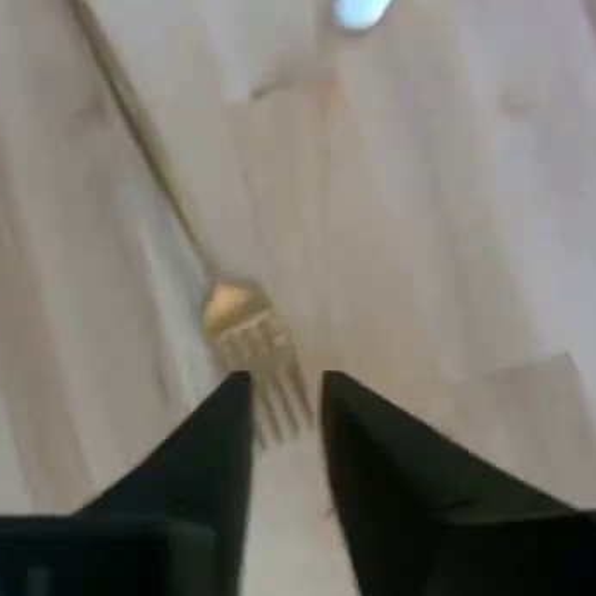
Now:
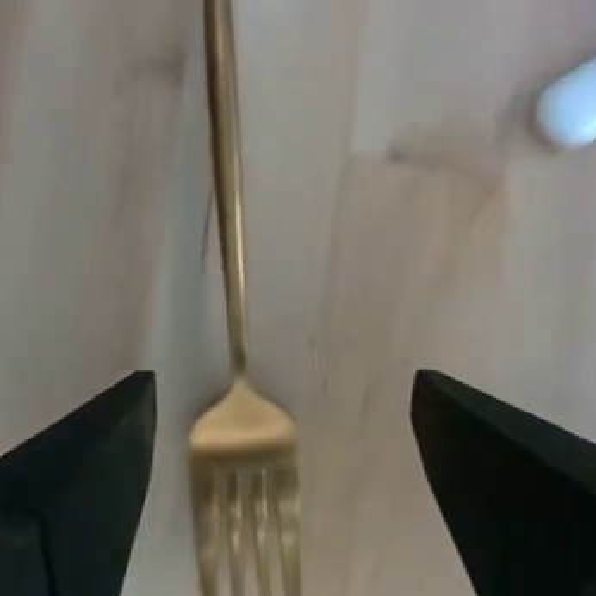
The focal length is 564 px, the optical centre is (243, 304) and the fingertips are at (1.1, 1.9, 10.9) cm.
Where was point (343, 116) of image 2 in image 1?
[214, 84]
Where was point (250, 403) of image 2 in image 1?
[231, 293]
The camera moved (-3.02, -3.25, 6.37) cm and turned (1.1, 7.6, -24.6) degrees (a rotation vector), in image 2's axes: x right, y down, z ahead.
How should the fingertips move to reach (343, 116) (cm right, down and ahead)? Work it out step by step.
Same point in image 1: (214, 84)
Lens distortion: small
Without the rotation = (214, 84) rotated by (-1.1, -7.6, 24.6) degrees = (233, 87)
Parallax in x = 233 − 343 = -110 px
Pixels from centre = 233 − 243 = -10 px
Depth = (focal length × move right − pixels from centre × move ahead) ÷ parallax = (564 × (-3.02) − (-10) × 6.37) ÷ (-110) = (-1703.28 − (-63.7)) ÷ (-110) = -1639.58 ÷ (-110) = 14.9 cm
Right of the camera = (x − centre x) × depth ÷ focal length = (343 − 243) × 14.9 ÷ 564 = 2.6 cm
Down from the camera = (y − centre y) × depth ÷ focal length = (116 − 304) × 14.9 ÷ 564 = -5.0 cm
Offset = (right, down, depth) − fingertips = (2.6, -5.0, 14.9) − (1.1, 1.9, 10.9) = (1.5, -6.9, 4.0) cm
Between the fingers? no
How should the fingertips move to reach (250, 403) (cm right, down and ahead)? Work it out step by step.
Same point in image 1: (231, 293)
Lens distortion: small
Without the rotation = (231, 293) rotated by (-1.1, -7.6, 24.6) degrees = (161, 283)
Parallax in y = 283 − 403 = -120 px
Pixels from centre = 283 − 304 = -21 px
Depth = (focal length × move down − pixels from centre × move ahead) ÷ parallax = (564 × (-3.25) − (-21) × 6.37) ÷ (-120) = (-1833 − (-133.77)) ÷ (-120) = -1699.23 ÷ (-120) = 14.2 cm
Right of the camera = (x − centre x) × depth ÷ focal length = (250 − 243) × 14.2 ÷ 564 = 0.2 cm
Down from the camera = (y − centre y) × depth ÷ focal length = (403 − 304) × 14.2 ÷ 564 = 2.5 cm
Offset = (right, down, depth) − fingertips = (0.2, 2.5, 14.2) − (1.1, 1.9, 10.9) = (-0.9, 0.6, 3.3) cm
Between the fingers? no
